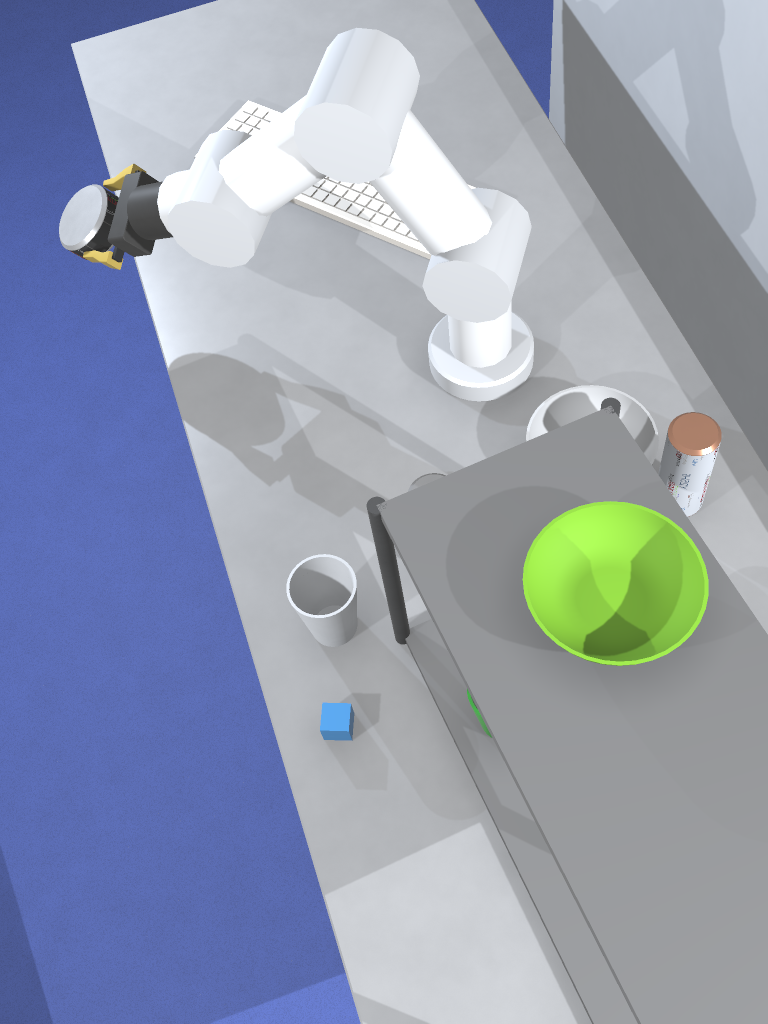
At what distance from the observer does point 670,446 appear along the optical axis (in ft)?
3.697

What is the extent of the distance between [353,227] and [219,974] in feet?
3.952

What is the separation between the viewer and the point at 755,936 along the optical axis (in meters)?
0.748

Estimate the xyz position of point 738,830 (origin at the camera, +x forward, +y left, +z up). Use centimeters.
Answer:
(78.3, -24.9, -22.4)

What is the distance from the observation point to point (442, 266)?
115.1cm

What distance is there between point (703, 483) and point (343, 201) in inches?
25.13

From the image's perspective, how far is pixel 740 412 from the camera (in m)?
1.793

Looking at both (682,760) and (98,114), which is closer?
(682,760)

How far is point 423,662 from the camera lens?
1154 millimetres

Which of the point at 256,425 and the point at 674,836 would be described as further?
the point at 256,425

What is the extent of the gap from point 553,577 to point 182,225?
564 mm

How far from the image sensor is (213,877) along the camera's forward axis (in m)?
1.897

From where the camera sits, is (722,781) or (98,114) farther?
(98,114)

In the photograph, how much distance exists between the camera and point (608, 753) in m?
0.820

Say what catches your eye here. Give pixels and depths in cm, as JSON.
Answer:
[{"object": "bowl", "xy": [615, 583], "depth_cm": 88.3}, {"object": "cube", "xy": [337, 721], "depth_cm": 111.4}]

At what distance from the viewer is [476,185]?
4.944 ft

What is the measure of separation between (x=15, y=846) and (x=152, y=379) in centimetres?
101.9

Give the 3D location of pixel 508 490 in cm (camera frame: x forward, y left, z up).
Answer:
(94.0, -10.5, 1.8)
